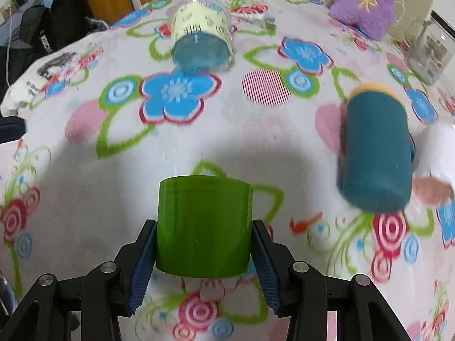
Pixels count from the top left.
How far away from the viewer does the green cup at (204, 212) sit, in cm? 9.4 centimetres.
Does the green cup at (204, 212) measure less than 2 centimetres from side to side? No.
